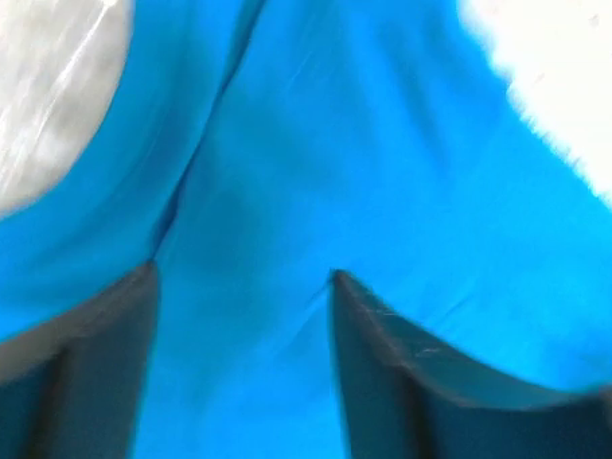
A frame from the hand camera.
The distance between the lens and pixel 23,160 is 193 millimeters.
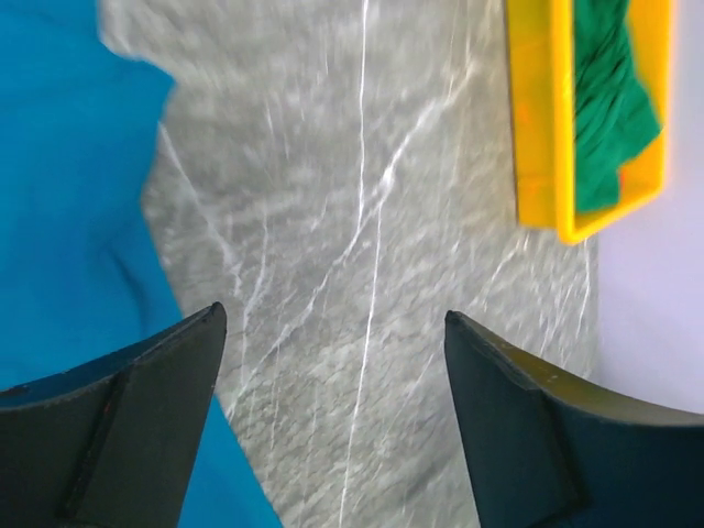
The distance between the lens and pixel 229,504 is 284 millimeters.
